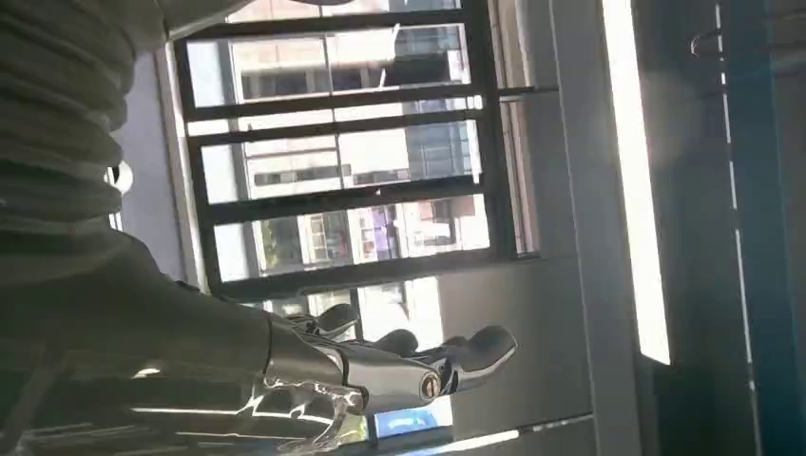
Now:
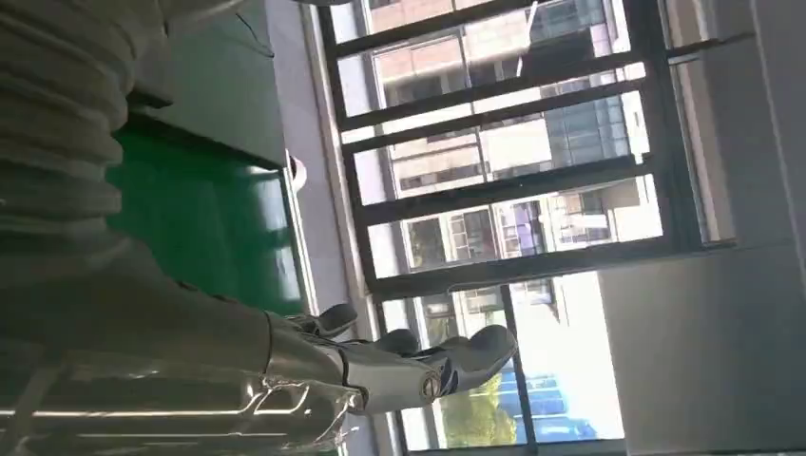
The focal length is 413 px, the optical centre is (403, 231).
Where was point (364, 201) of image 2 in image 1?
[211, 199]
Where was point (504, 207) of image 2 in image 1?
[362, 210]
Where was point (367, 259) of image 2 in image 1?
[211, 260]
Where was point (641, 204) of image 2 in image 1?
[477, 216]
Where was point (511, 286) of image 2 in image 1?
[359, 290]
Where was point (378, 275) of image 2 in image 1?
[224, 277]
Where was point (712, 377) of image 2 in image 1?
[520, 365]
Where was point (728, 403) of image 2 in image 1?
[530, 386]
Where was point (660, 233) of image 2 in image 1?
[487, 244]
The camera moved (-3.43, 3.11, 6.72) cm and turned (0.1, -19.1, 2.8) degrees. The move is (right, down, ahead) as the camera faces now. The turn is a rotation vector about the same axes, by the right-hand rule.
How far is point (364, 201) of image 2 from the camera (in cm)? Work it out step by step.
In image 1: (211, 199)
Lens distortion: small
With the camera's turn undone = (211, 199) rotated by (-0.1, 19.1, -2.8) degrees = (360, 208)
Disparity in y = 208 - 201 = 7 px, too small to triangulate
Estimated depth ≈ 266.1 cm
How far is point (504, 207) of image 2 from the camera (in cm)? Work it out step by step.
In image 1: (362, 210)
Lens distortion: small
With the camera's turn undone = (362, 210) rotated by (-0.1, 19.1, -2.8) degrees = (501, 209)
Disparity in x = 501 - 504 = -3 px, too small to triangulate
Estimated depth ≈ 249.2 cm
